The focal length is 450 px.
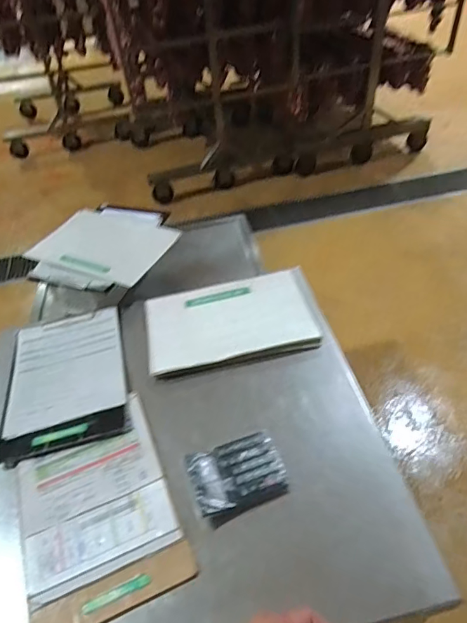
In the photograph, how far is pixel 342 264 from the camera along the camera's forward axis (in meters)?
2.482

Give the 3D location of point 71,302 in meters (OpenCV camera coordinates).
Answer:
(-0.405, -0.023, 1.124)

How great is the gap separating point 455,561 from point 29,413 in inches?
50.38

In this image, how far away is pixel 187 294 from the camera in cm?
101.0

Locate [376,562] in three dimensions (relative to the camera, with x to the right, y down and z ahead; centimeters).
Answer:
(19.3, 33.9, 60.7)

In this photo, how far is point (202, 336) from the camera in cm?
92.1

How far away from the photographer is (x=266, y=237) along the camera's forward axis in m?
2.588

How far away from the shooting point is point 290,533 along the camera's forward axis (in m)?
0.638

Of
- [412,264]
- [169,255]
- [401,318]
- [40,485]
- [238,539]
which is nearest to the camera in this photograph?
[238,539]

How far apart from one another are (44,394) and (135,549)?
0.362m

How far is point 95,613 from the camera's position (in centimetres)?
60.1

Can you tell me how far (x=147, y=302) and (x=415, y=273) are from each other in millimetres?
1834

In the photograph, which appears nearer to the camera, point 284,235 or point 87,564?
point 87,564

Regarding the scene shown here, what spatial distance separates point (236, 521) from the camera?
2.131 ft

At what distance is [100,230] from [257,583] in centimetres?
91.1

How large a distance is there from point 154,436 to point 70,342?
32.6 cm

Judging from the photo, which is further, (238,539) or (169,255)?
(169,255)

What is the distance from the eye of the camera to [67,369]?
910 millimetres

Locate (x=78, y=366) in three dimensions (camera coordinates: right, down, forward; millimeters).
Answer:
(-315, 111, 913)

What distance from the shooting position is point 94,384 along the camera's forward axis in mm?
863

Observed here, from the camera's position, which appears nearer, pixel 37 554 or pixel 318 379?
pixel 37 554

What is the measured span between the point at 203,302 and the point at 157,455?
1.187 feet

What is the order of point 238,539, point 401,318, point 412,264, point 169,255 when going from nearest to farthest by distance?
point 238,539 < point 169,255 < point 401,318 < point 412,264
